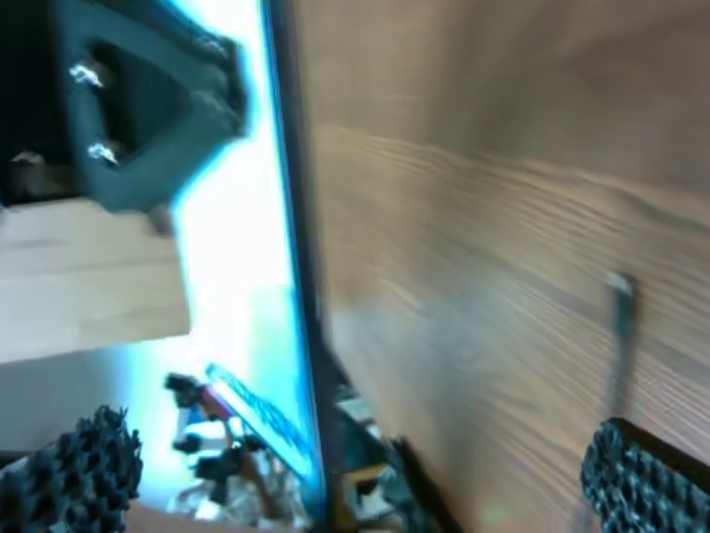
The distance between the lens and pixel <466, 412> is 42.5 cm.
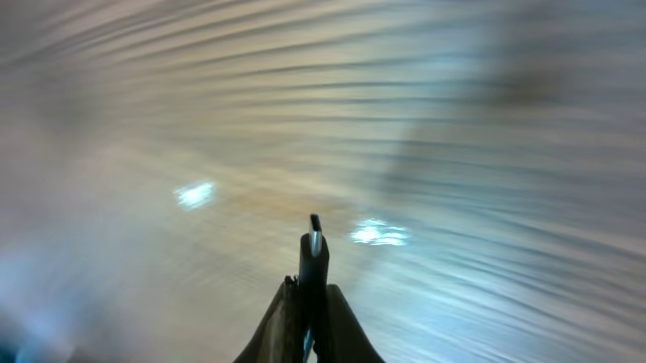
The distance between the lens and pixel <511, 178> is 12.1 cm.
